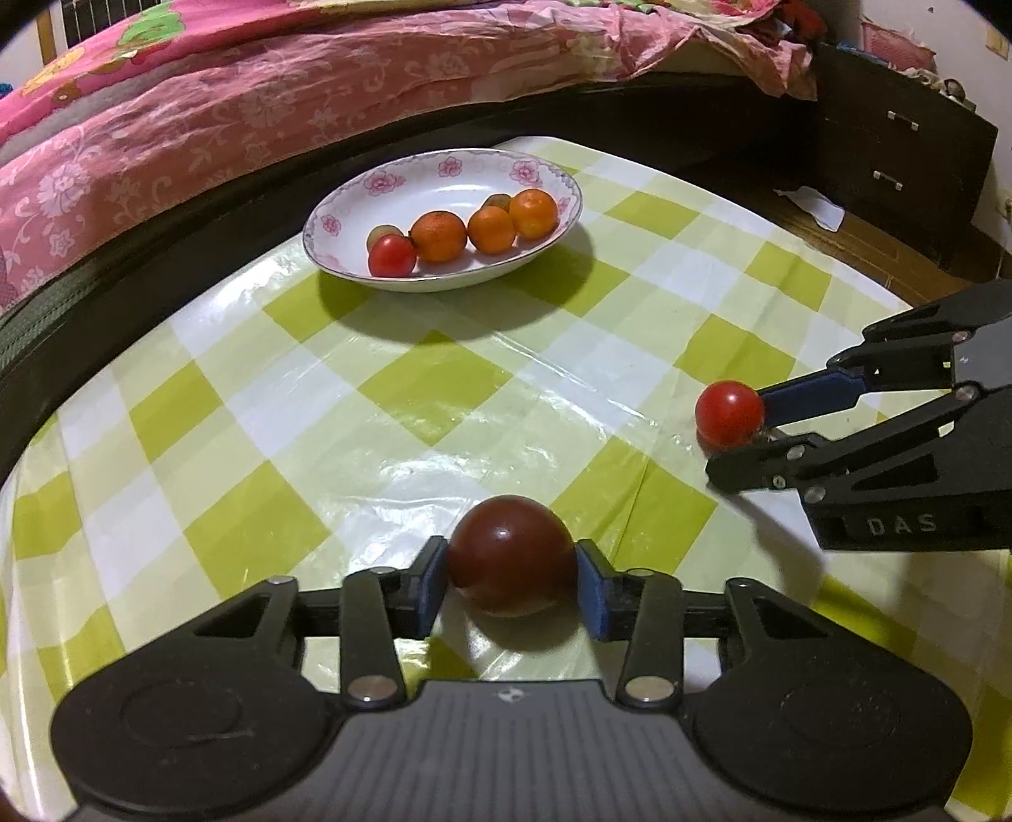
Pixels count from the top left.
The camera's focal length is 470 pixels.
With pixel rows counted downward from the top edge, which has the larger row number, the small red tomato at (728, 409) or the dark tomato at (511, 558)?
the dark tomato

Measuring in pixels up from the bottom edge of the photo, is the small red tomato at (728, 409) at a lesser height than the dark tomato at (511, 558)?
no

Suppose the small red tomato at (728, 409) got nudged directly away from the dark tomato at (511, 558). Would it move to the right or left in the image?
right

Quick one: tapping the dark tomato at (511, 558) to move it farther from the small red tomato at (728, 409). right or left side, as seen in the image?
right

